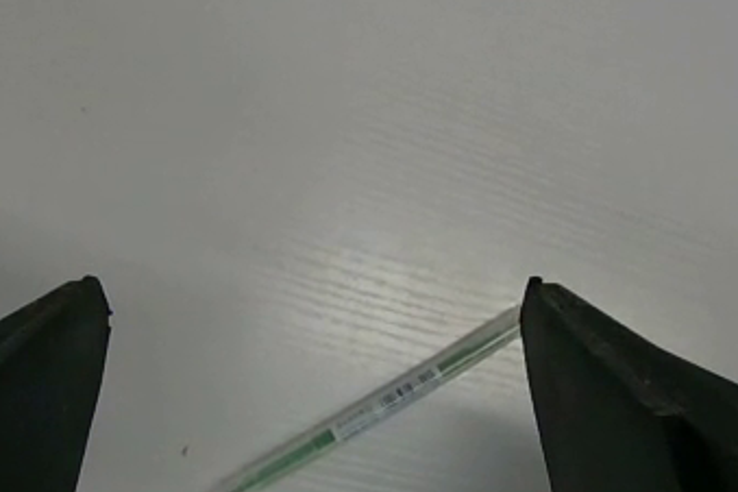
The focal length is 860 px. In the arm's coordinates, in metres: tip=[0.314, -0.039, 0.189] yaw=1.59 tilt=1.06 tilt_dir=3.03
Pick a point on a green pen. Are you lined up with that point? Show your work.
Green pen: pixel (353, 423)
Where the gripper would land if it went straight down: (221, 324)
Offset right in the picture ≈ 0.051 m
Offset up in the picture ≈ -0.038 m
Picture right, in the arm's axes = (cos(yaw), sin(yaw)) = (cos(1.59), sin(1.59)) = (-0.019, 1.000)
Picture up, in the arm's axes = (-sin(yaw), cos(yaw)) = (-1.000, -0.019)
Move = offset right · picture right + offset up · picture up = 0.051 · (-0.019, 1.000) + (-0.038) · (-1.000, -0.019) = (0.037, 0.052) m
New position = tip + move = (0.314, -0.039) + (0.037, 0.052) = (0.351, 0.013) m
Length of the move = √(0.037² + 0.052²) = 0.064 m
Lined up (within 0.02 m)? 0.064 ≥ 0.02, so no
